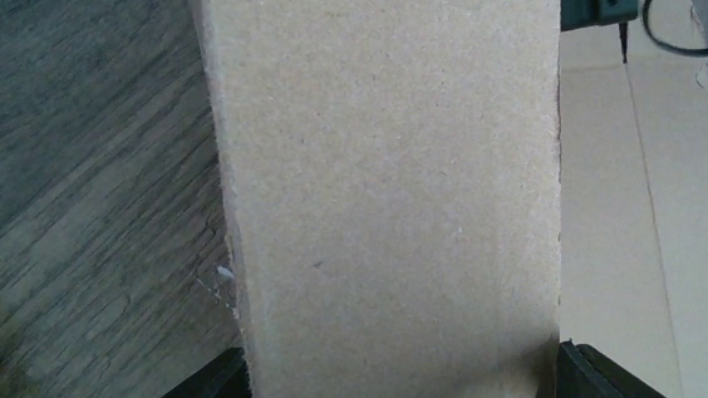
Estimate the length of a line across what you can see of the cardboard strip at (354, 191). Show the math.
Real span: about 5.6 cm
Edge pixels: (223, 192), (559, 191)
Span in pixels = sqrt((559 - 223)^2 + (192 - 191)^2) = 336 px
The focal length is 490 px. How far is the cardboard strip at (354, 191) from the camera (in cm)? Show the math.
Distance from the camera = focal length * real span / span in pixels = 490 * 5.6 / 336 = 8.2 cm
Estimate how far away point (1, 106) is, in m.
0.201
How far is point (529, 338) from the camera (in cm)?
8.8
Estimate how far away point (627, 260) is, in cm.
30.1
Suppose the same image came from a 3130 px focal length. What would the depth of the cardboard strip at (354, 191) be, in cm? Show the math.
Distance from the camera = focal length * real span / span in pixels = 3130 * 5.6 / 336 = 52.2 cm
